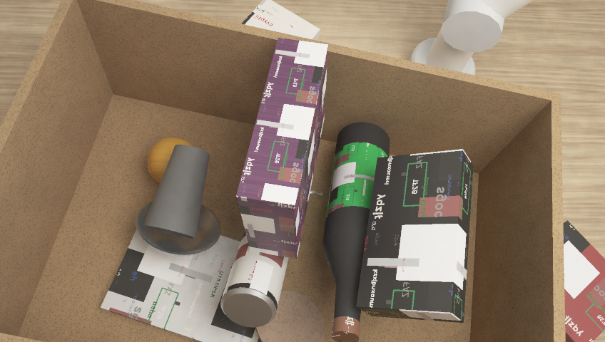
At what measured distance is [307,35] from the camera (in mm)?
730

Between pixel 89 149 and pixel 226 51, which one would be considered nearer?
pixel 226 51

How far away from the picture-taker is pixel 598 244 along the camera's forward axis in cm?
82.7

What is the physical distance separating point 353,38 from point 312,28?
21.6 cm

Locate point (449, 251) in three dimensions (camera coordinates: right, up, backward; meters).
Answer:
(0.148, -0.081, -0.555)

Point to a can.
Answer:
(253,286)

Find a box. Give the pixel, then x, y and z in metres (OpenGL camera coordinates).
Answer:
(418, 237), at (0.123, -0.070, -0.579)

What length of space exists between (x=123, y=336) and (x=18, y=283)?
0.467 feet

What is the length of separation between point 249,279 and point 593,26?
804mm

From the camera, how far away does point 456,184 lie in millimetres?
583

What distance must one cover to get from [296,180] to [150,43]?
0.981 feet

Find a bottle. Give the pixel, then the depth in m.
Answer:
(350,219), 0.647 m

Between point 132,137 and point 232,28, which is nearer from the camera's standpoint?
point 232,28

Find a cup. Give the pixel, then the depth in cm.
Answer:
[180, 193], 67.5 cm

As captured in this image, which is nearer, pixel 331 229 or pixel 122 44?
pixel 331 229

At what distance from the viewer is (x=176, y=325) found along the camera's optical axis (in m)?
0.70

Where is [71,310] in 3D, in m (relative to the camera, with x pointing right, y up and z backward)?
(-0.297, -0.179, -0.705)

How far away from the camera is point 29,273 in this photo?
26.80 inches

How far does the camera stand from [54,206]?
2.336 feet

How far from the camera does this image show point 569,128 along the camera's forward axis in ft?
2.98

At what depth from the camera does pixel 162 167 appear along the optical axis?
0.73 meters
